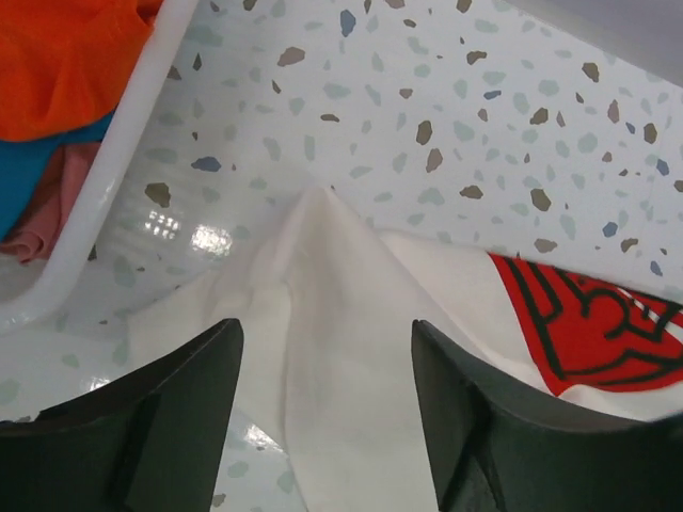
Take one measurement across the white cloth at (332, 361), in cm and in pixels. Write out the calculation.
Actual size ~ 18.6 cm
Endpoints: (266, 432), (440, 245)
Size in pixels = sqrt((440 - 266)**2 + (432 - 245)**2) = 255 px
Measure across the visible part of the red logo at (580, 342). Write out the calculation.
Actual size ~ 8.5 cm
Endpoints: (572, 385), (594, 280)
Size in pixels = sqrt((594 - 572)**2 + (385 - 280)**2) = 107 px
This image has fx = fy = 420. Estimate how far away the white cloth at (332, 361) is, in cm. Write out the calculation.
Depth = focal length * actual size / size in pixels = 420 * 18.6 / 255 = 30.6 cm
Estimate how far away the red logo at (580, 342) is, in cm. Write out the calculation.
Depth = focal length * actual size / size in pixels = 420 * 8.5 / 107 = 33.4 cm
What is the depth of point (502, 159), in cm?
33.6
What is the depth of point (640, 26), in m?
0.363
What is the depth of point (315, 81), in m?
0.310
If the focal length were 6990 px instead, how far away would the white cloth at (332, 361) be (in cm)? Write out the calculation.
Depth = focal length * actual size / size in pixels = 6990 * 18.6 / 255 = 509.9 cm
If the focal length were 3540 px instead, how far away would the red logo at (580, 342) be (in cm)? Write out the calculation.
Depth = focal length * actual size / size in pixels = 3540 * 8.5 / 107 = 281.2 cm
